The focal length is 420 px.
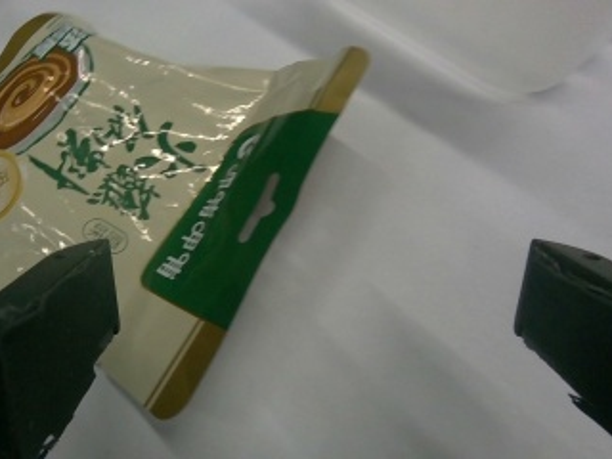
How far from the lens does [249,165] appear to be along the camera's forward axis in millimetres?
142

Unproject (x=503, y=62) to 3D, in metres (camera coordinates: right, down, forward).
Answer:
(0.089, -0.076, 0.193)

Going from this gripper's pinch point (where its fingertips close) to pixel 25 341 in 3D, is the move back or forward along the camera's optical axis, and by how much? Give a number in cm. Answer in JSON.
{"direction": "back", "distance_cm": 5.4}

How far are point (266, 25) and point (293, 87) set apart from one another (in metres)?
0.077

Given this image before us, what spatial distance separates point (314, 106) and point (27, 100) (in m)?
0.119

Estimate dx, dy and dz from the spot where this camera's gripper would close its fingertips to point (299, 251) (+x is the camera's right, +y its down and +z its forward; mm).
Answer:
(-4, 1, 36)

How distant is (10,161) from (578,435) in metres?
0.210

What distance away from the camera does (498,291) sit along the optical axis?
0.465 ft

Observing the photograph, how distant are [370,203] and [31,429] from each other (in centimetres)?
12.5

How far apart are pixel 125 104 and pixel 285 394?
0.425 feet

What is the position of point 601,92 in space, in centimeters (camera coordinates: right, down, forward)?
(12.5, -5.8, 18.4)

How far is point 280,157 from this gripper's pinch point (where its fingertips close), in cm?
3.6

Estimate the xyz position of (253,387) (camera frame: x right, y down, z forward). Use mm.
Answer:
(-16, 49, 127)

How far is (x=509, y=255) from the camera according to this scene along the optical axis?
0.148 m

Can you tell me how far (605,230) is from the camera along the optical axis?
153 millimetres

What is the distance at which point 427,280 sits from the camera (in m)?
0.143

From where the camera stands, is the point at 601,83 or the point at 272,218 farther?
the point at 601,83

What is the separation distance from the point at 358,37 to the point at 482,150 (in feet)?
0.279

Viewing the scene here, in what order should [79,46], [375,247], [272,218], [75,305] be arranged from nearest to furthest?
1. [75,305]
2. [272,218]
3. [375,247]
4. [79,46]

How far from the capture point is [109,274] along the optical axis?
0.083 m

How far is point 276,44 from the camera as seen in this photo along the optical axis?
0.669 ft

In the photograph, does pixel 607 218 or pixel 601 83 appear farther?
pixel 601 83

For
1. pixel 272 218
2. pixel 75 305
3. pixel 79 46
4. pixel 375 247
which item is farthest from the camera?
pixel 79 46

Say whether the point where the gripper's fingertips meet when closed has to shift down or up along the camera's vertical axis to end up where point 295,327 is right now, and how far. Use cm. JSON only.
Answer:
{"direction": "down", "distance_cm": 2.6}

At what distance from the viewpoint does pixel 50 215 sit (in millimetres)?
144

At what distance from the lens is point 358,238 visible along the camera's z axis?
151mm

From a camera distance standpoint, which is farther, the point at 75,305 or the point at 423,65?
the point at 423,65
